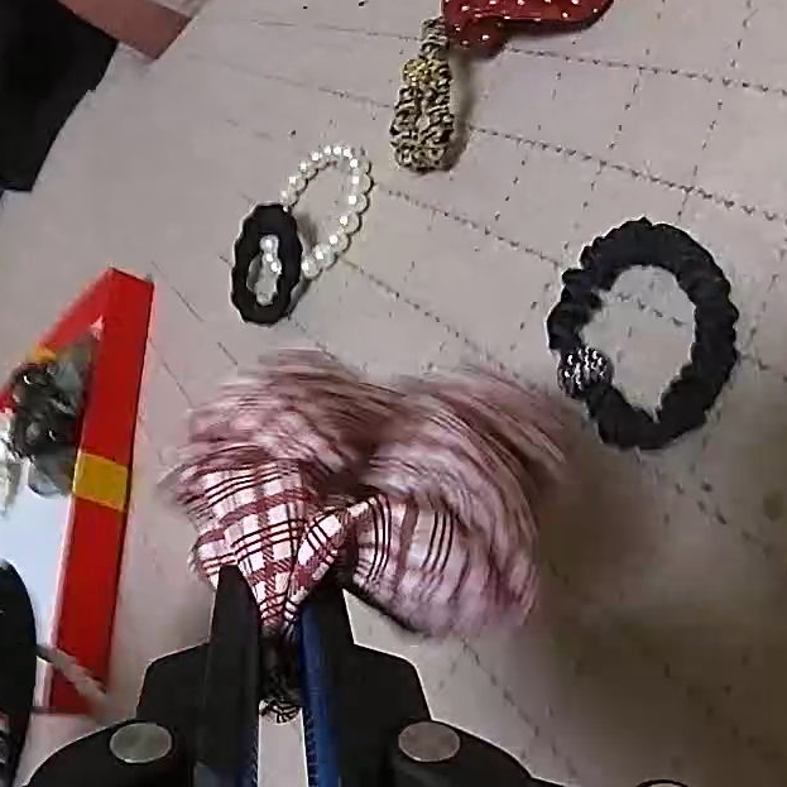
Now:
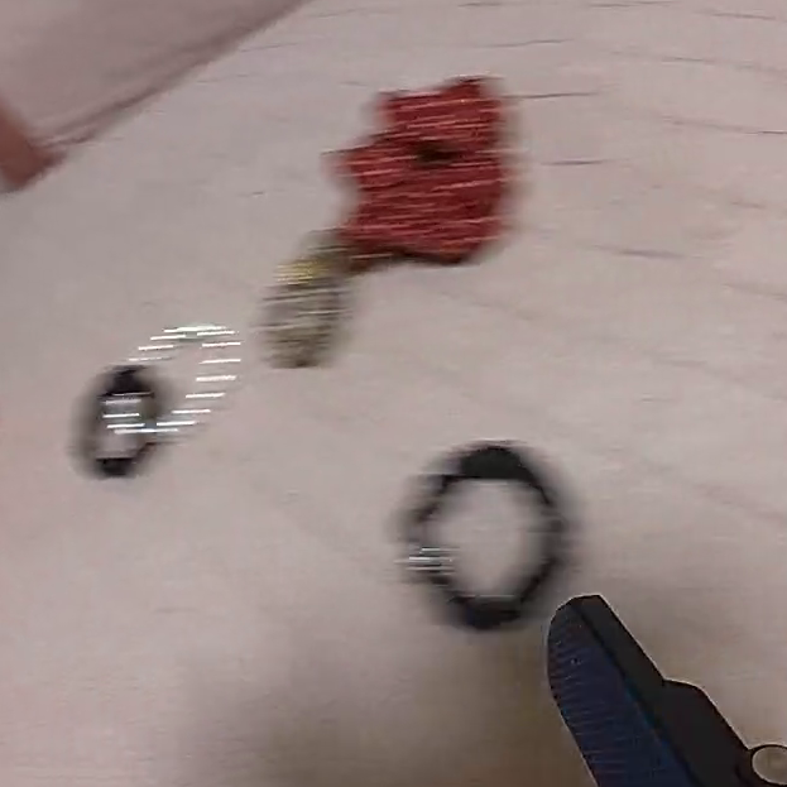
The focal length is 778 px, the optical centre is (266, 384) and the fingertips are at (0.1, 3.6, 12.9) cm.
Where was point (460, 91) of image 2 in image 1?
out of view
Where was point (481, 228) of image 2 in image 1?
out of view
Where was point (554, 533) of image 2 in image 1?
[729, 322]
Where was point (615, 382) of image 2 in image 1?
[765, 132]
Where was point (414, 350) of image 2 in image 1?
[543, 131]
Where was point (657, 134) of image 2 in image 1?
out of view
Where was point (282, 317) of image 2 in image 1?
[407, 122]
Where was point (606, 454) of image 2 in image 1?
[771, 219]
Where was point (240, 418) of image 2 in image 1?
[385, 237]
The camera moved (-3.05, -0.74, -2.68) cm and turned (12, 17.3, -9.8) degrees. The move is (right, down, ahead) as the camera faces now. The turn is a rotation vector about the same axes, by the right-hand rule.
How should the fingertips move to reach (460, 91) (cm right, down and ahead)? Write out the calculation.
In image 1: out of view, so can't triangulate
Estimated depth ≈ 30.5 cm
Right of the camera ≈ 8.2 cm
Down from the camera ≈ -12.4 cm
Offset = (right, down, depth) - fingertips = (8.2, -12.4, 30.5) - (0.1, 3.6, 12.9) = (8.1, -16.0, 17.6) cm
Is that point where the fingertips would close? no
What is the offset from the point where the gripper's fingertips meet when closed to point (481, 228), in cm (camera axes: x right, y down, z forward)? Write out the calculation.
In image 1: out of view, so can't triangulate
Estimated depth ≈ 28.4 cm
Right of the camera ≈ 8.2 cm
Down from the camera ≈ -6.0 cm
Offset = (right, down, depth) - fingertips = (8.2, -6.0, 28.4) - (0.1, 3.6, 12.9) = (8.1, -9.6, 15.5) cm
Is that point where the fingertips would close? no
